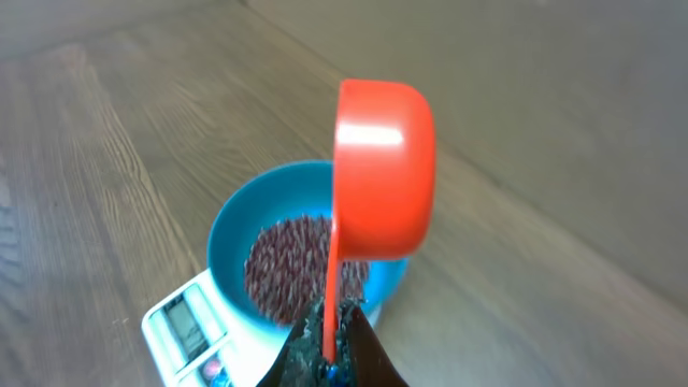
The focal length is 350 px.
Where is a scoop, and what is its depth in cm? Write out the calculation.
Location: (385, 127)
Edges: (333, 220), (427, 226)
Apparent size = √((427 - 333)² + (226 - 220)²) = 94 px
Actual size ≈ 2.8 cm
Depth = focal length × actual size / apparent size = 350 × 2.8 / 94 = 10.4 cm
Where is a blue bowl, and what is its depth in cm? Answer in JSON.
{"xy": [287, 192], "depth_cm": 35.8}
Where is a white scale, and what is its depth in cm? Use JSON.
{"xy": [213, 350], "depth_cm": 31.2}
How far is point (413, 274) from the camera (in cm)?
38.0
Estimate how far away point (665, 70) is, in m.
0.277
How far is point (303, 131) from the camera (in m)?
0.545
